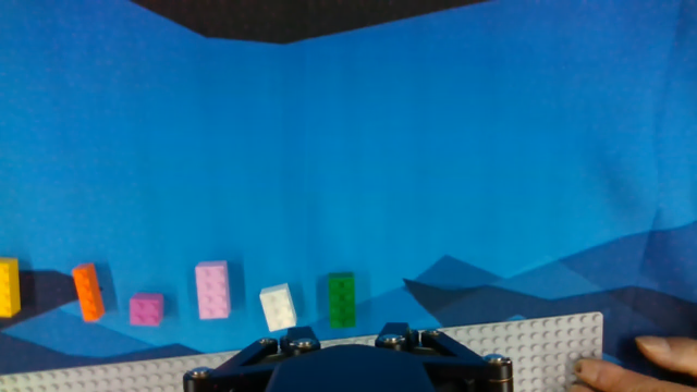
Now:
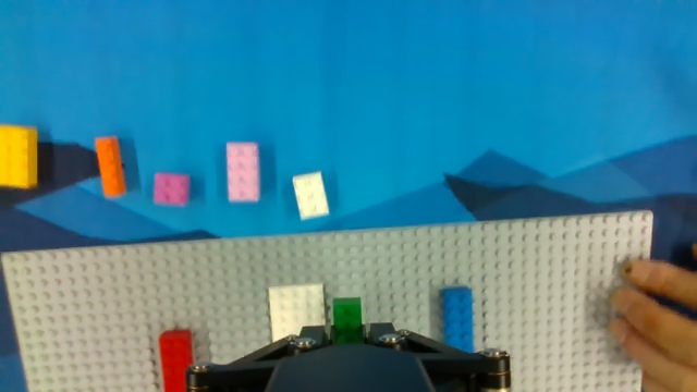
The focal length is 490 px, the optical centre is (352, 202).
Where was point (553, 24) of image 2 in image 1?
[497, 141]
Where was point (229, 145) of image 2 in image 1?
[198, 267]
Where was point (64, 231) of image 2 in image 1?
[48, 350]
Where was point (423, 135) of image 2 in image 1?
[381, 246]
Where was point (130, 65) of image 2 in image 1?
[102, 198]
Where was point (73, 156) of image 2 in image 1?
[53, 282]
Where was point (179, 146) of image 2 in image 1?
[152, 268]
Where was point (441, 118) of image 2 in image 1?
[398, 230]
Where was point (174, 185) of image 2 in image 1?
[149, 308]
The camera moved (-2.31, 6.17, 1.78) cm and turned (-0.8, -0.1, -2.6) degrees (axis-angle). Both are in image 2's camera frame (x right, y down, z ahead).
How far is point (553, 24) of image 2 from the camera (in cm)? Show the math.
In image 1: (497, 141)
Lens distortion: small
Corrected for the turn = (497, 141) rotated by (0.8, 0.1, 2.6) degrees = (501, 141)
Parallax in y = 141 − 24 = 117 px
Pixels from centre = 141 − 202 = -61 px
Depth = (focal length × move down − pixels from centre × move ahead) / parallax = (490 × 6.17 − (-61) × 1.78) / 117 = (3023.3 − (-108.58)) / 117 = 3131.88 / 117 = 26.8 cm
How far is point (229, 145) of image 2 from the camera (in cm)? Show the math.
In image 1: (198, 267)
Lens distortion: small
Corrected for the turn = (198, 267) rotated by (0.8, 0.1, 2.6) degrees = (197, 253)
Parallax in y = 253 − 145 = 108 px
Pixels from centre = 253 − 202 = 51 px
Depth = (focal length × move down − pixels from centre × move ahead) / parallax = (490 × 6.17 − 51 × 1.78) / 108 = (3023.3 − 90.78) / 108 = 2932.52 / 108 = 27.2 cm
